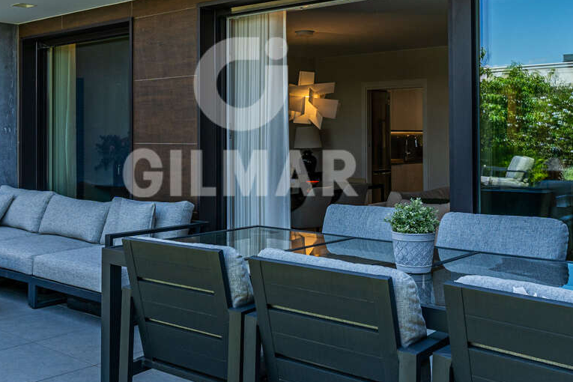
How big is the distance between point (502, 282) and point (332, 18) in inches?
230

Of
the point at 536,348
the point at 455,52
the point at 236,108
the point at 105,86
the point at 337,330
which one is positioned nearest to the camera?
the point at 536,348

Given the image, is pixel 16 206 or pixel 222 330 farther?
pixel 16 206

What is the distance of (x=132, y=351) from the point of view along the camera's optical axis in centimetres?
297

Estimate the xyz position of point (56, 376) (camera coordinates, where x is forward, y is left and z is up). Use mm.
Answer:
(4028, 1335, -1056)

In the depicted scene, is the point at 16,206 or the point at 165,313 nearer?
the point at 165,313

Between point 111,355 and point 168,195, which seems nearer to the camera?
point 111,355

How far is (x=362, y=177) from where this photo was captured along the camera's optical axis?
36.6ft

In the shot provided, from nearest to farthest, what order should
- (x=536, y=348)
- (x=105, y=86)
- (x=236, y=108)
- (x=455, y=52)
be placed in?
(x=536, y=348) → (x=455, y=52) → (x=236, y=108) → (x=105, y=86)

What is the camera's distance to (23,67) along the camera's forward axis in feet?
24.8

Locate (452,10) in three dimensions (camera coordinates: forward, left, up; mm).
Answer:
(4323, -1031, 1146)

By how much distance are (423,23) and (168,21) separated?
3.27m

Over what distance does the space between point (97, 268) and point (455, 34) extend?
2.95 meters

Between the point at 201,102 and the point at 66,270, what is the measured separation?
176 cm

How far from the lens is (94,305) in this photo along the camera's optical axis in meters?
5.69

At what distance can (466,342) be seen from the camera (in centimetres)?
197

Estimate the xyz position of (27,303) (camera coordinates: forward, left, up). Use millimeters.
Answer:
(5768, 2180, -930)

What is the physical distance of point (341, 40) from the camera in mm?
9120

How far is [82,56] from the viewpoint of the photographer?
7.13m

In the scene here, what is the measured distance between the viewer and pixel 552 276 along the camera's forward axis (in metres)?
2.77

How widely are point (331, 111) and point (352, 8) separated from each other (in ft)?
12.8

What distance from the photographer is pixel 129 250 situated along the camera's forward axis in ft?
9.39

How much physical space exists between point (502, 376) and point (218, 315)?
108 centimetres
